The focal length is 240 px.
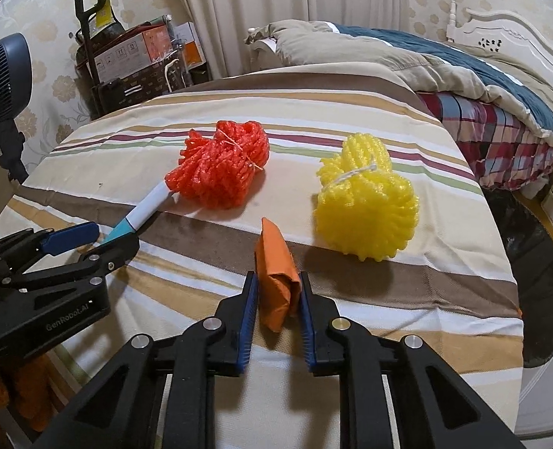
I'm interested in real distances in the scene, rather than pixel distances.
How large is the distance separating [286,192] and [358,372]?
5.47 inches

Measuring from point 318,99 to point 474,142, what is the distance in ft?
1.616

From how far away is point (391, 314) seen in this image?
109 millimetres

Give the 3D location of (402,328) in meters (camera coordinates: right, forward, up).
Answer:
(0.066, 0.103, -0.055)

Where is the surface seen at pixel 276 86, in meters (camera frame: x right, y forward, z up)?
(-0.001, 0.307, 0.203)

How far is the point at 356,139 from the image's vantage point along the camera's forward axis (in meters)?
0.134

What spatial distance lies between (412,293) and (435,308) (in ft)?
0.056

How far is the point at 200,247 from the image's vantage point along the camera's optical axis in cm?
15.1

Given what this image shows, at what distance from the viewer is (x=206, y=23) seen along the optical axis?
4.072ft

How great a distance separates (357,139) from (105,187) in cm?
25.5

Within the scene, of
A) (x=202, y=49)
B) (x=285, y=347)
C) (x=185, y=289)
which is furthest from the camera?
(x=202, y=49)

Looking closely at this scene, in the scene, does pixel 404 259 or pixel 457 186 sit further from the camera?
pixel 457 186

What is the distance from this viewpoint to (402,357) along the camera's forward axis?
61mm

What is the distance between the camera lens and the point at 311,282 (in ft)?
0.419

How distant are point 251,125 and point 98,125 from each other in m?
0.444

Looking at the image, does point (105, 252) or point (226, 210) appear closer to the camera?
point (105, 252)

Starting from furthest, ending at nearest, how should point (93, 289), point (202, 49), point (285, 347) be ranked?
point (202, 49)
point (285, 347)
point (93, 289)

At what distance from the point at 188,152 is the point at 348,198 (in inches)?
4.75

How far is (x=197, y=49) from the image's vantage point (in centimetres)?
126.3

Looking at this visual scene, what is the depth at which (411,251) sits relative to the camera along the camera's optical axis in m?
0.129

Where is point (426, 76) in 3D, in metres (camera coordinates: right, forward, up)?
(0.292, 0.323, 0.287)

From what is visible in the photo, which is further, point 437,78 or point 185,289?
point 437,78

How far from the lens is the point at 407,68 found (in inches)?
12.47
